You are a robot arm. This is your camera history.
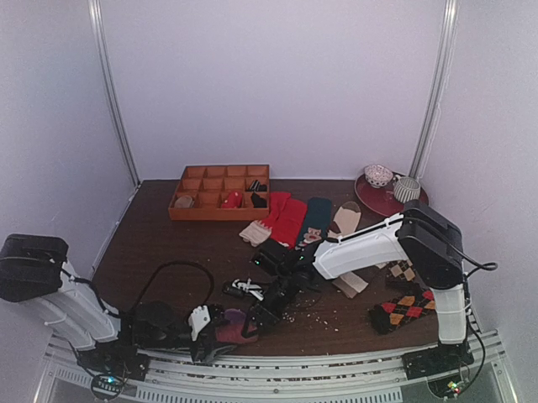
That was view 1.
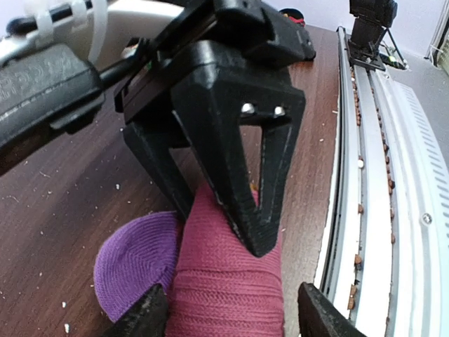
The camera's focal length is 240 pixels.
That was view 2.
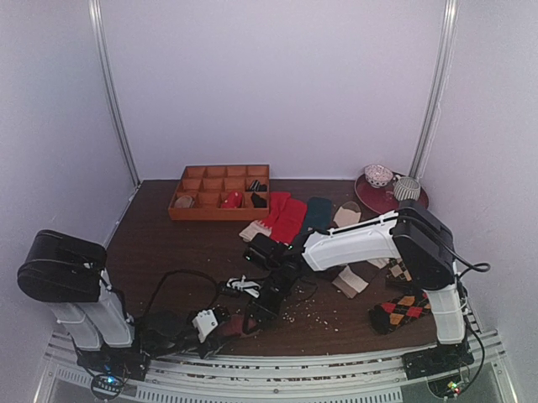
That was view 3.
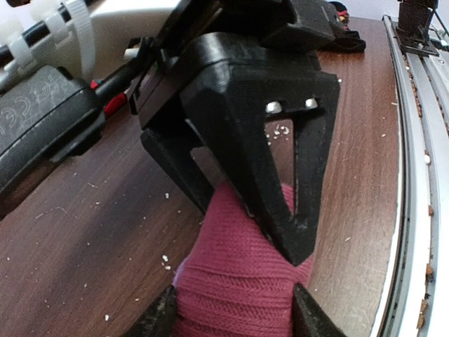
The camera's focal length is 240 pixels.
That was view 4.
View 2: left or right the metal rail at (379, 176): right
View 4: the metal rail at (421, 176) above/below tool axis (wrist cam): 30 mm up
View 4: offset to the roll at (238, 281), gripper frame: 2 mm to the right, 21 mm up, 9 mm back
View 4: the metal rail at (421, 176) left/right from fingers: 137 mm to the right
